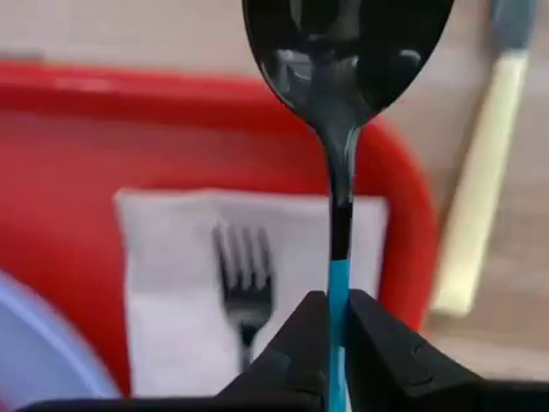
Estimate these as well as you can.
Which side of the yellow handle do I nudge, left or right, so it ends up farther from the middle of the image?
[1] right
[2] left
[2]

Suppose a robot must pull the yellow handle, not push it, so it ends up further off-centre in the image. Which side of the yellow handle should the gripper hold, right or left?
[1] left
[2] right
[2]

